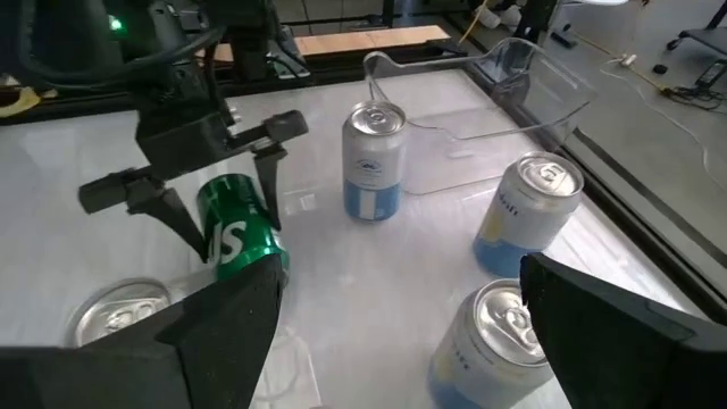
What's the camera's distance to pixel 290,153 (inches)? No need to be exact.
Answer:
About 19 inches
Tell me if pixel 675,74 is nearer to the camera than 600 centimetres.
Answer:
Yep
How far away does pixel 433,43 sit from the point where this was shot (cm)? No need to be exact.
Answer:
About 72 centimetres
